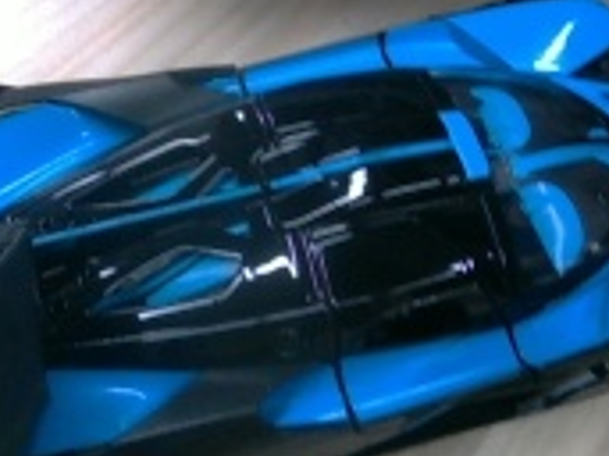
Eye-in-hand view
Looking through the camera, the car near x=308, y=229 is about 107 mm away.
The actual distance between the car near x=308, y=229 and the spot at x=261, y=97 is close to 25 mm.
The range from the camera to the spot at x=90, y=386 is 97 mm.
The depth of the spot at x=471, y=422 is 120 mm.
